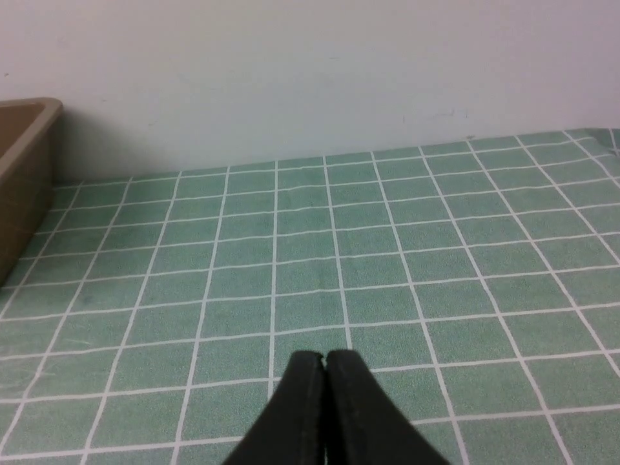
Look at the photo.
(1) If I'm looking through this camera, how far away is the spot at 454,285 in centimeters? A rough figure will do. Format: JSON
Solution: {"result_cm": 40}
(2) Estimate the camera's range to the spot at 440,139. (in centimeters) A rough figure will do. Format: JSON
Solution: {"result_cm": 60}
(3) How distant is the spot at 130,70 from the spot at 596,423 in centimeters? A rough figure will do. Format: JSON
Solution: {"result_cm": 46}
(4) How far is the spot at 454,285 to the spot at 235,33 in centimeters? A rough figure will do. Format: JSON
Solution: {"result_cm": 30}
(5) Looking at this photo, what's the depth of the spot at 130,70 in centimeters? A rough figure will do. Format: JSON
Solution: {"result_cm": 54}
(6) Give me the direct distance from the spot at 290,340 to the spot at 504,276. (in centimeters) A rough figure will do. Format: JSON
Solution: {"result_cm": 16}
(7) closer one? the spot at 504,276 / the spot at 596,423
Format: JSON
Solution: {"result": "spot at 596,423"}
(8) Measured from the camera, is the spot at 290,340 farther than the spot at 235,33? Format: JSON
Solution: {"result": false}
